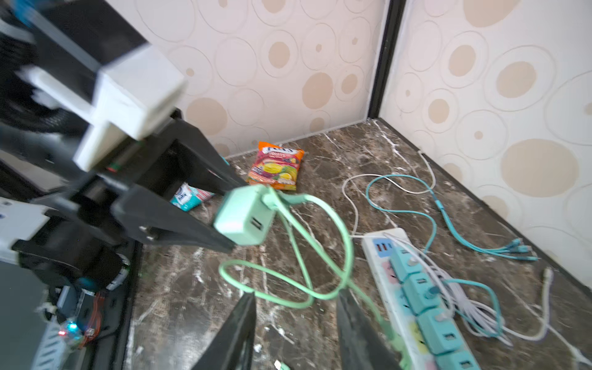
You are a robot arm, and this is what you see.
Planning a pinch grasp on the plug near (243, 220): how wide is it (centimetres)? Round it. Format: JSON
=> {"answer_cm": 4}
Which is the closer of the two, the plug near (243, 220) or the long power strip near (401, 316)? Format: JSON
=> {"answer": "plug"}
